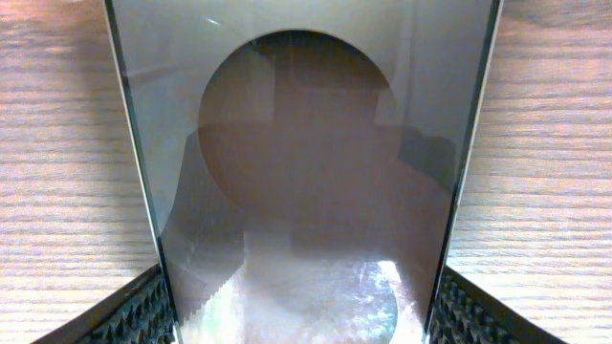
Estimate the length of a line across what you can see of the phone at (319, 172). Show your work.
True size: about 8.5 cm
Edges: (140, 172), (465, 172)
Apparent size = 465 - 140 = 325 px
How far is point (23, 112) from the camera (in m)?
0.076
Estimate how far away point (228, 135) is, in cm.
7.4
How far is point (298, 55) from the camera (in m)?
0.069
